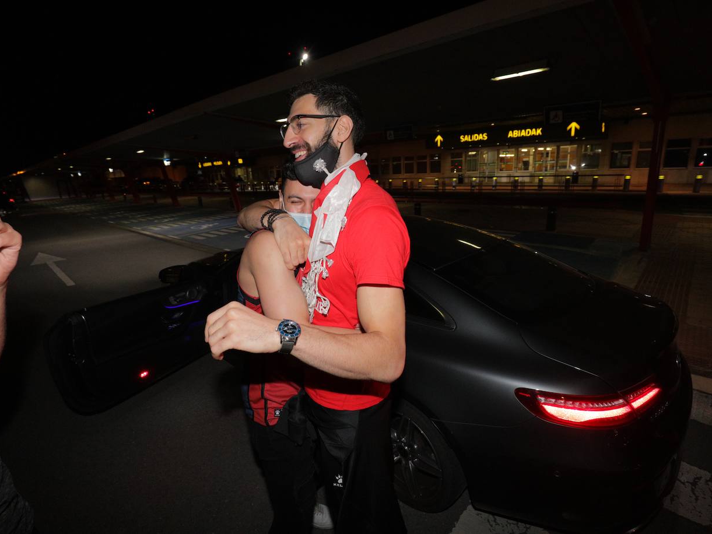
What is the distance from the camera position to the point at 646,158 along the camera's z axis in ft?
75.3

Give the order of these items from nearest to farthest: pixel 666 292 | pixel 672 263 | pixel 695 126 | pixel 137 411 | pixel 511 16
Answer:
1. pixel 137 411
2. pixel 511 16
3. pixel 666 292
4. pixel 672 263
5. pixel 695 126

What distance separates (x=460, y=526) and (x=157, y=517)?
6.55ft

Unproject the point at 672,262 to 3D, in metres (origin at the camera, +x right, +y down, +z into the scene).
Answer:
(6.40, -0.09, 7.22)

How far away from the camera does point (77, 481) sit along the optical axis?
2.67 metres

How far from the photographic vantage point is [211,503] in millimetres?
2442

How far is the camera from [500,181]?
94.0 feet

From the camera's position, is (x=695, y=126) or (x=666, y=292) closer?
(x=666, y=292)

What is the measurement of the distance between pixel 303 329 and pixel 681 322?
5636mm

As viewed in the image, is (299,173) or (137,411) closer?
(299,173)

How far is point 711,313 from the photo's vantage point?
15.9 feet

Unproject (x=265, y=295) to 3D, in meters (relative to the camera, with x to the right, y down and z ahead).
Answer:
(-0.38, 0.12, 1.48)

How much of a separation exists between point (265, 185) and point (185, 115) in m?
29.3

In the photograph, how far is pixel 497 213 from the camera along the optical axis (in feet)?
51.2

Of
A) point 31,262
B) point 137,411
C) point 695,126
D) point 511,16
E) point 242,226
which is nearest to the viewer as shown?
point 242,226

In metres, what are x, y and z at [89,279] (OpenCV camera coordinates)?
(-6.12, 0.29, 7.99)

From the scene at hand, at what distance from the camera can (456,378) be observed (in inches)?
78.8

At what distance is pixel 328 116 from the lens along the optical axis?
1.60 meters

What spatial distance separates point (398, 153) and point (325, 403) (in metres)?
33.7

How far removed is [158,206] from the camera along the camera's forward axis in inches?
1057

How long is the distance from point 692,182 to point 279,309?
28.5 meters

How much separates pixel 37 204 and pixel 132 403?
51957 millimetres

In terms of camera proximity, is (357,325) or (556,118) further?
(556,118)
